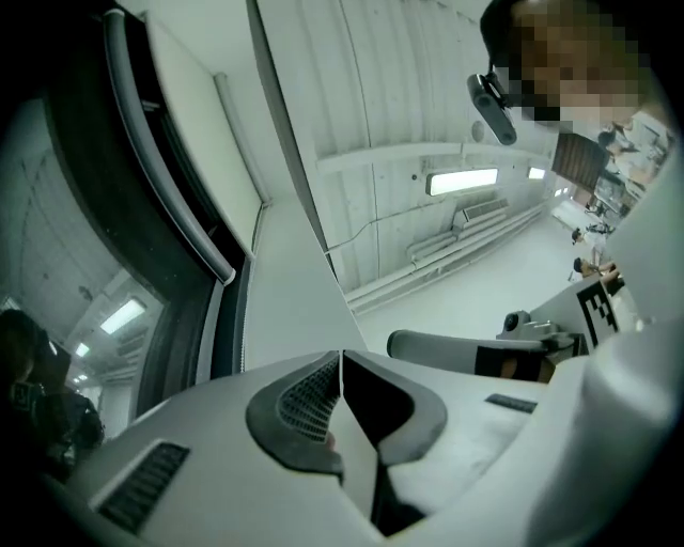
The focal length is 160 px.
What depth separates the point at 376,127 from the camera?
1.013 m

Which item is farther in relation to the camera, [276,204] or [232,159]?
[276,204]

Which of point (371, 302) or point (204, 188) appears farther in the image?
point (371, 302)

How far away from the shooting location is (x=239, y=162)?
57.7 centimetres

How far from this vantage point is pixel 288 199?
0.856 meters

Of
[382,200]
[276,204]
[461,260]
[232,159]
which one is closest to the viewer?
[232,159]

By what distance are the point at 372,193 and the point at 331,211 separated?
418 mm

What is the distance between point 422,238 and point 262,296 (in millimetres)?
2200

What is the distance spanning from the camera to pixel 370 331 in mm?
2147

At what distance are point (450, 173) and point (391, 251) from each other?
1113 mm

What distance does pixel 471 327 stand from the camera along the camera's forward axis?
1764 mm

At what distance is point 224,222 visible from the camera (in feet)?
1.181

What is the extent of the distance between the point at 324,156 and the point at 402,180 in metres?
0.799

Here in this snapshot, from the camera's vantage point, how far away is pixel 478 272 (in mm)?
2067

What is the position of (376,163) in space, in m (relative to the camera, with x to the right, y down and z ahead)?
(0.299, -0.947, 1.225)

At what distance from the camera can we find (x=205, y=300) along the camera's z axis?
0.253 meters

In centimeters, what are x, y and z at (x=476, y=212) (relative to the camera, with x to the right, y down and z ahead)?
(181.1, -82.7, 173.5)

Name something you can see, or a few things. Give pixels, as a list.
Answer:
- thin bead chain (247, 318)
